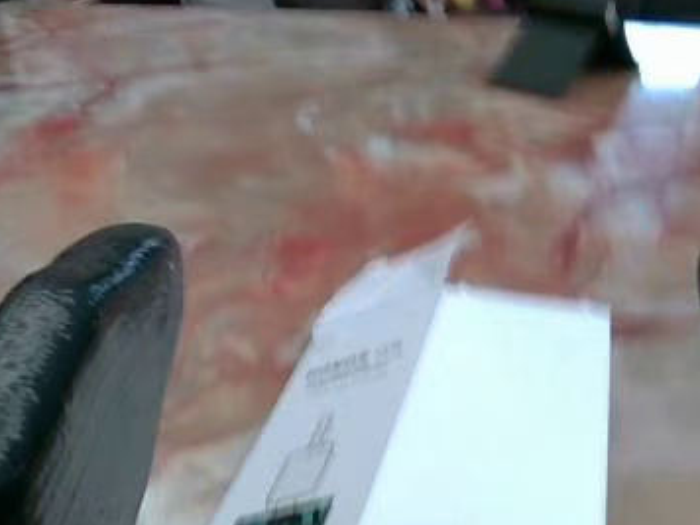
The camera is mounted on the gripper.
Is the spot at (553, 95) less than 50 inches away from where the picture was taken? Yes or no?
yes
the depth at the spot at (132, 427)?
3.1 inches
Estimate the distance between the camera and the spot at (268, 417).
10.9 inches
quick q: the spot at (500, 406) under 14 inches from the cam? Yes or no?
yes
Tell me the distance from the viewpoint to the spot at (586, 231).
15.5 inches
